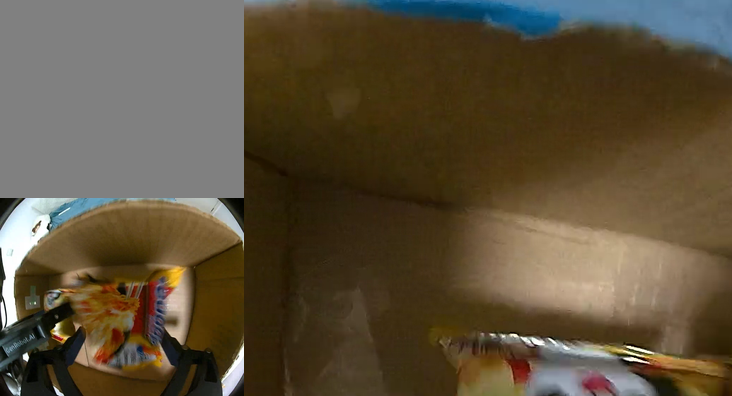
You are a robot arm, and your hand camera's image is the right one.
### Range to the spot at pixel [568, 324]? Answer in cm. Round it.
About 14cm from the camera.

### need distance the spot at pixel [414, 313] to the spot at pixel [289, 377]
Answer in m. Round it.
0.05m or so.

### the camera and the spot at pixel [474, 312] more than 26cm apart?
No.

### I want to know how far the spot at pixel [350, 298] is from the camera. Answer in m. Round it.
About 0.14m.

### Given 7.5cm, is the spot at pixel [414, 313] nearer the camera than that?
No.

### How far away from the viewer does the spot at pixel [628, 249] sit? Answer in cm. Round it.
15cm from the camera.

